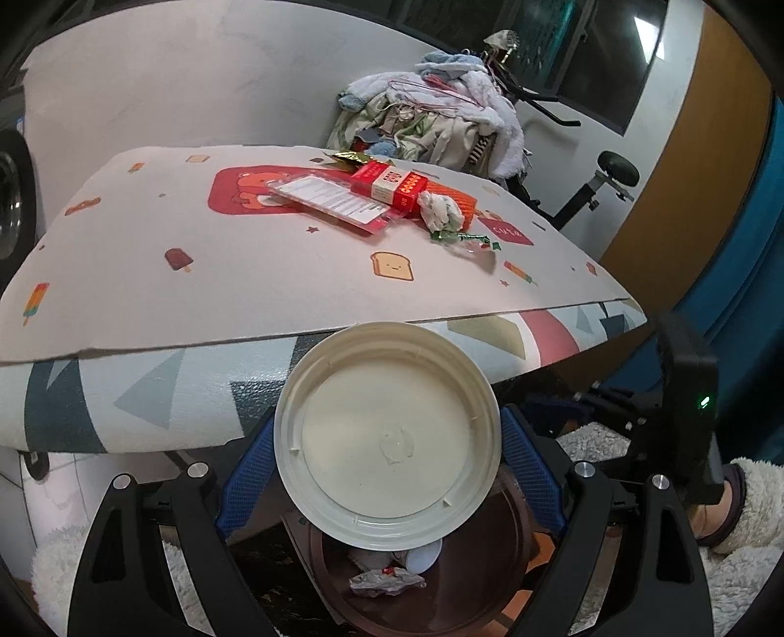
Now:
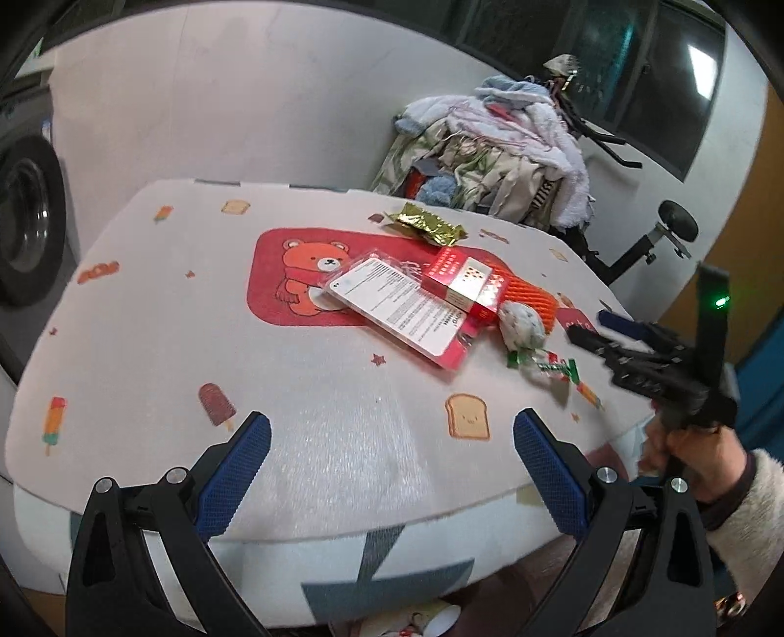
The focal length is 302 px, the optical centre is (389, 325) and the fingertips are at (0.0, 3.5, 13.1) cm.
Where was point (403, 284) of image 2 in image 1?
[335, 189]
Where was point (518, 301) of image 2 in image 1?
[435, 193]
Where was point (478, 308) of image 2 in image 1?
[398, 197]
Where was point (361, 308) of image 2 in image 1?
[298, 197]
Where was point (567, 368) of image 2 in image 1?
[485, 238]
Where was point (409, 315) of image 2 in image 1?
[339, 203]
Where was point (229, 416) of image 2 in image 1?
[188, 264]
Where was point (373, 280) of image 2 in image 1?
[310, 186]
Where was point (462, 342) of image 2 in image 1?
[386, 220]
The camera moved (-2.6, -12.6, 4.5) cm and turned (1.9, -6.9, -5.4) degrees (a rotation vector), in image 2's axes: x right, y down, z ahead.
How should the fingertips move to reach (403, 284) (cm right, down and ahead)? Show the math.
Same point in image 1: (335, 189)
Lens distortion: too large to triangulate
Depth ~ 33.0 cm
Right of the camera = (x - centre x) * depth / focal length = (403 - 389) * 33.0 / 302 = 1.5 cm
Down from the camera = (y - centre y) * depth / focal length = (284 - 325) * 33.0 / 302 = -4.5 cm
Offset = (right, down, depth) - fingertips = (1.5, -4.5, 33.0) - (0.0, 3.5, 13.1) = (1.5, -8.0, 19.9) cm
Between the fingers? no
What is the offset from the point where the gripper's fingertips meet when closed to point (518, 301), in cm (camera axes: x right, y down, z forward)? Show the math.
Same point in image 1: (435, 193)
Lens distortion: too large to triangulate
Depth ~ 33.2 cm
Right of the camera ~ 15.1 cm
Down from the camera ~ -2.9 cm
Offset = (right, down, depth) - fingertips = (15.1, -2.9, 33.2) - (0.0, 3.5, 13.1) = (15.1, -6.4, 20.1) cm
Between the fingers? no
